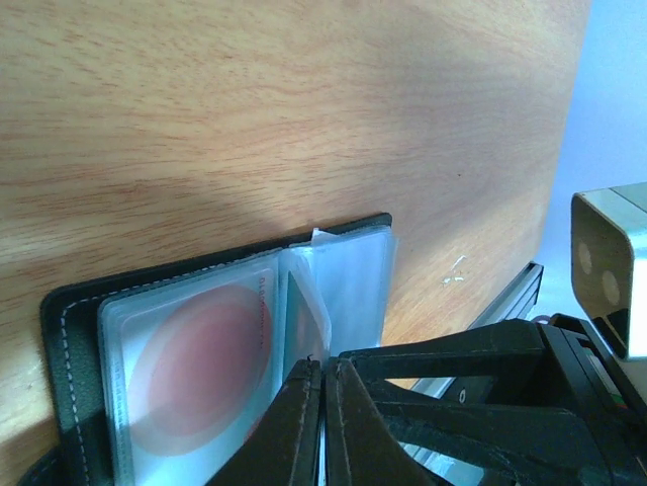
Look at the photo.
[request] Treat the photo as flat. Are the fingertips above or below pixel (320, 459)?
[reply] above
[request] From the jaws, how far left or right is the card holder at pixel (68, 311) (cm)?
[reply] 6.1 to the left
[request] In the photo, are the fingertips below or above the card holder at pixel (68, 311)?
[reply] below
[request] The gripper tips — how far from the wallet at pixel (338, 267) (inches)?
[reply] 3.2
